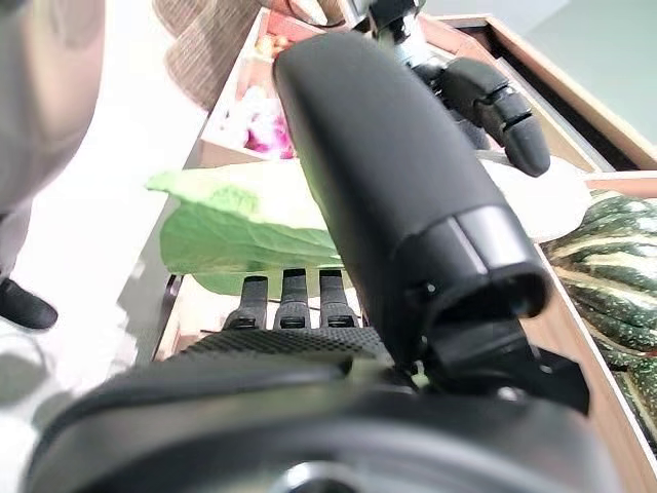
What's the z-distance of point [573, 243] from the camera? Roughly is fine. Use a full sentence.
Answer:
From the lens, point [573, 243] is about 39 centimeters away.
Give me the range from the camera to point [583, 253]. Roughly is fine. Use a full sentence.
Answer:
The distance between the camera and point [583, 253] comes out to 38 centimeters.
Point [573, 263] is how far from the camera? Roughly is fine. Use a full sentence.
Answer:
The distance from the camera to point [573, 263] is 38 centimeters.
